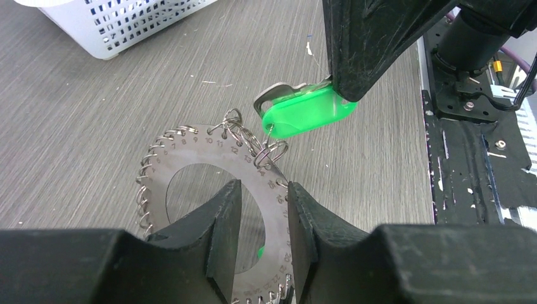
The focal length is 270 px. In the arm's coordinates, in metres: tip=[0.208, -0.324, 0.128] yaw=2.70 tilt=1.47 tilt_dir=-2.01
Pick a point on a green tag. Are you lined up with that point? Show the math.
Green tag: at (297, 114)
Going straight down, the gripper lands at: (264, 196)
Gap right in the image ~ 0.016 m
Gap up in the image ~ 0.018 m
Image right, in the arm's axes = (cos(yaw), sin(yaw)) = (cos(2.70), sin(2.70)) = (-0.904, 0.427)
Image up, in the arm's axes = (-sin(yaw), cos(yaw)) = (-0.427, -0.904)
Move = gap right * image right + gap up * image up = 0.016 * (-0.904, 0.427) + 0.018 * (-0.427, -0.904) = (-0.022, -0.009) m
New position = tip + move = (0.208, -0.324) + (-0.022, -0.009) = (0.186, -0.333) m
Length of the move = sqrt((-0.022)**2 + (-0.009)**2) = 0.024 m
Lined up (within 0.02 m)? 0.024 >= 0.02, so no
